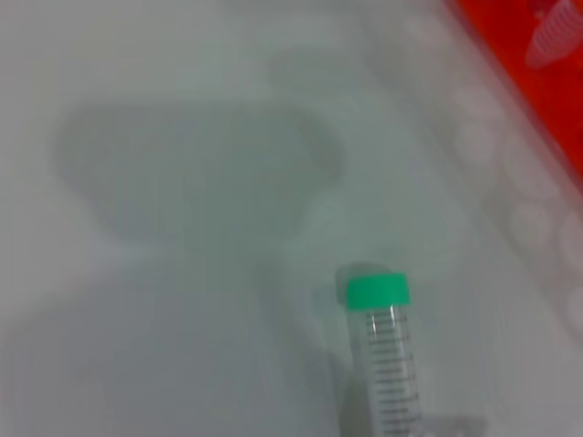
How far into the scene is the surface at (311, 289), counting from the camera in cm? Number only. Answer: 19.8
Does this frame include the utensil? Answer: Nope
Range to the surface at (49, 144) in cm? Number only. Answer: 20.2
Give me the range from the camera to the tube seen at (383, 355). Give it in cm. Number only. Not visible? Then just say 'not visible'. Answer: 19.4
